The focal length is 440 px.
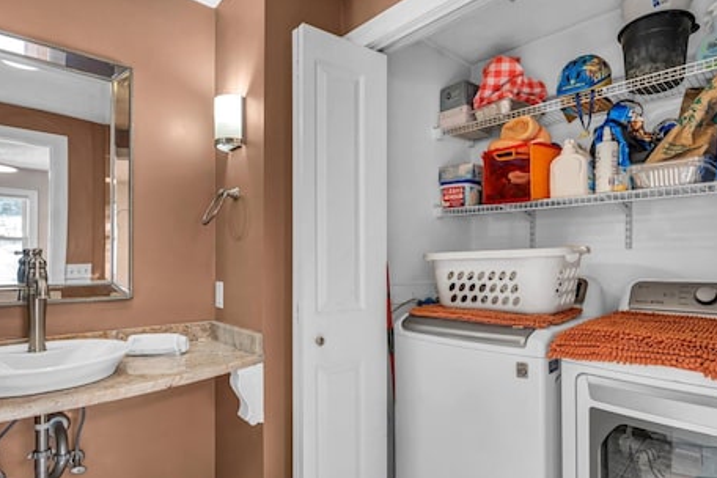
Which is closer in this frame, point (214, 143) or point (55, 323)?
point (55, 323)

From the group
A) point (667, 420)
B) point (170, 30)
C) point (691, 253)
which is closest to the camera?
point (667, 420)

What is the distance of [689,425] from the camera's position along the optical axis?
1110 mm

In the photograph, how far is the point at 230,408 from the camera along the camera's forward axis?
80.6 inches

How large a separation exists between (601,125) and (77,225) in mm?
2250

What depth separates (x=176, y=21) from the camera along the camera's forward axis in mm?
2192

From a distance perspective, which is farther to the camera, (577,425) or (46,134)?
(46,134)

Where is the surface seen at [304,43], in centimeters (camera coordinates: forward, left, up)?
(174, 20, 74)

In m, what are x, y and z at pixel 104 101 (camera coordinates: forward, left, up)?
(2.00, 1.06, 0.58)

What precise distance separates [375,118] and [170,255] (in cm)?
113

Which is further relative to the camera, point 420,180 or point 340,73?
point 420,180

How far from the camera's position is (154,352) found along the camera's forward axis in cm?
183

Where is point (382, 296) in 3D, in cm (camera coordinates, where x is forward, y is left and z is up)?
(194, -12, -26)

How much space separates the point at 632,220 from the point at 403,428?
1369 mm

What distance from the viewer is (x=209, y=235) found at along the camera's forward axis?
88.0 inches

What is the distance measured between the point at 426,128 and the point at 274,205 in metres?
1.00

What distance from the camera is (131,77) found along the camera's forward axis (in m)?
2.05

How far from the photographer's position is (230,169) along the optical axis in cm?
211

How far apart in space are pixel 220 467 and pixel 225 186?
1.33 m

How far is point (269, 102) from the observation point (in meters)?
1.88

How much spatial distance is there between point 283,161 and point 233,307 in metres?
0.70

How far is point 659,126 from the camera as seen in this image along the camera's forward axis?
1.74 metres

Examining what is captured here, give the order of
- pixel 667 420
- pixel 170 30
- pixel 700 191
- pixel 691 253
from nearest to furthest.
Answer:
pixel 667 420 → pixel 700 191 → pixel 691 253 → pixel 170 30
